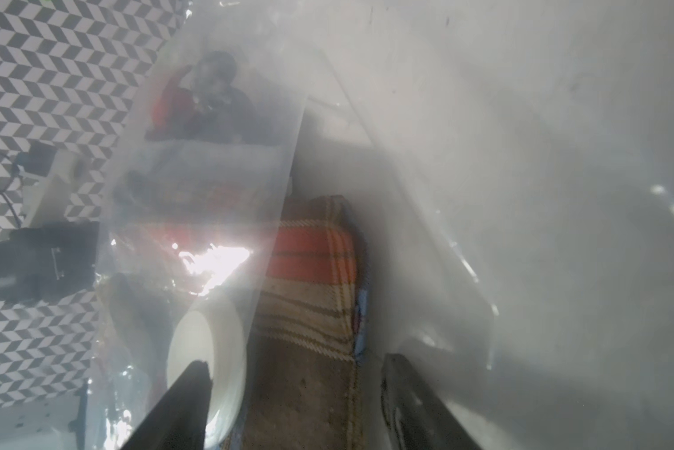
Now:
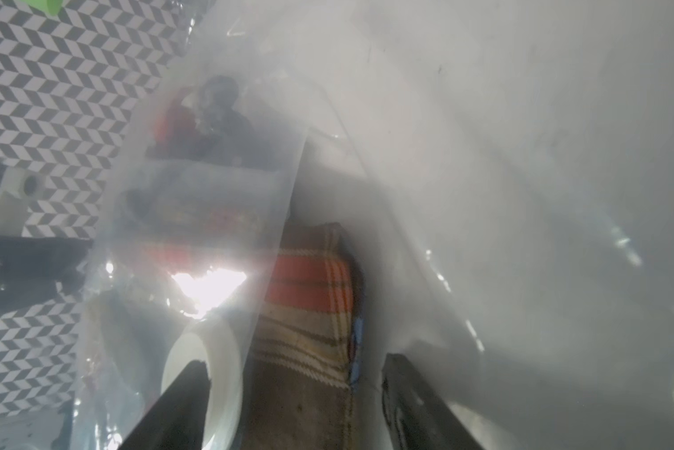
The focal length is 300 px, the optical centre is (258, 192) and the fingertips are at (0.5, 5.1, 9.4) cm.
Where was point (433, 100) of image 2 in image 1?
[441, 56]
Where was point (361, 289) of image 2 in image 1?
[365, 260]
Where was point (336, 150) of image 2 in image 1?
[339, 120]
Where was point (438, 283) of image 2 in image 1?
[449, 251]
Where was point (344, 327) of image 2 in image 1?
[347, 299]
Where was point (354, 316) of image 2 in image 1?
[358, 288]
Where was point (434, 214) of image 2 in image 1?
[444, 178]
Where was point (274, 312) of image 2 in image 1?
[276, 286]
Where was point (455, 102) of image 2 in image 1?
[466, 55]
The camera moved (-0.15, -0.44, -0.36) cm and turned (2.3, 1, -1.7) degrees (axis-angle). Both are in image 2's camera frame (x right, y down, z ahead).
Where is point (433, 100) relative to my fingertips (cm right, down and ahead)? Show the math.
Same point in image 1: (441, 56)
Lens distortion: small
With the camera's turn undone = (441, 56) rotated by (-2.3, -1, 1.7) degrees = (435, 77)
Shift in y = 77 - 100 = -23 px
Pixels from centre = 77 - 192 = -115 px
Depth = (focal length · move down - pixels from centre · move ahead) / shift = (300 · (-0.44) - (-115) · (-0.36)) / (-23) = (-132 - 41.4) / (-23) = -173.4 / (-23) = 7.5 cm
Right of the camera ≈ 4.4 cm
Down from the camera ≈ -2.1 cm
From the fingertips = (right, down, depth) - fingertips = (4.4, -2.1, 7.5) - (0.5, 5.1, 9.4) = (3.9, -7.2, -1.9) cm
Would the fingertips close on that exact spot? no
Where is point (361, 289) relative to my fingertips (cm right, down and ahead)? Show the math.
Same point in image 1: (365, 260)
Lens distortion: small, but non-square pixels can throw off triangulation
Estimated depth ≈ 10.1 cm
Right of the camera ≈ 3.5 cm
Down from the camera ≈ 3.1 cm
From the fingertips = (right, down, depth) - fingertips = (3.5, 3.1, 10.1) - (0.5, 5.1, 9.4) = (3.0, -2.0, 0.7) cm
Would the fingertips close on that exact spot? no
